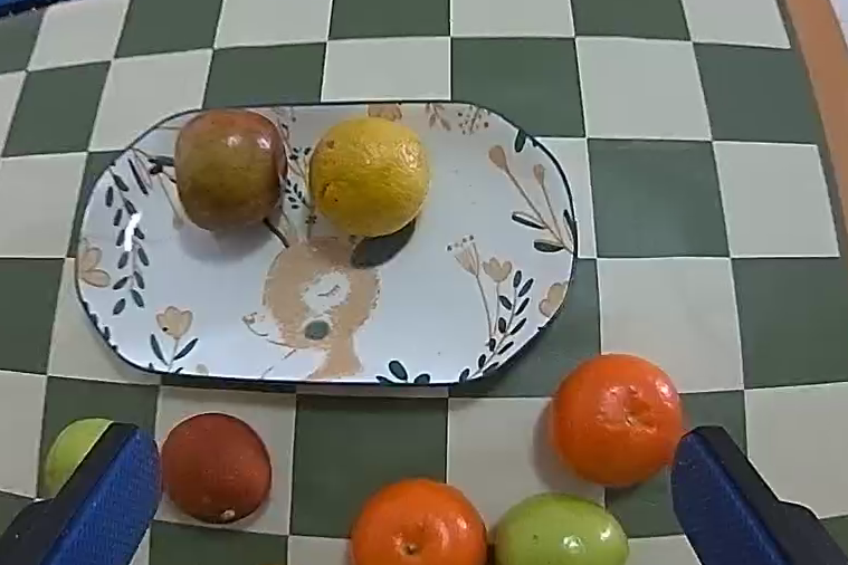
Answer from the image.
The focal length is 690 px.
As a shutter curtain closes across the frame starting from the left, which is hidden last, the brown-red fruit @ (217, 467) or the green apple @ (561, 553)?
Answer:
The green apple
Once the image is turned upside down by a half-turn rotation, is the mandarin @ (418, 542) on the right or left of the orange @ (617, 419)?
Answer:
Right
Viewing this photo on a small screen that starts at the top and scrolls down, which of the russet apple @ (230, 168) or the mandarin @ (418, 542) comes into view first?
Answer:
The russet apple
If I want to set a napkin beside the russet apple @ (230, 168) on the side away from the mandarin @ (418, 542), which side of the russet apple @ (230, 168) is that in the image, right or left?
Answer:
Left
Where would you grab the green apple @ (561, 553), its right or left side, to pull it out toward the nearest side edge of the image?
Answer:
Right
To push the brown-red fruit @ (217, 467) closer to the orange @ (617, 419), which way in the camera image should the gripper shove it, right or left?
Answer:
Right
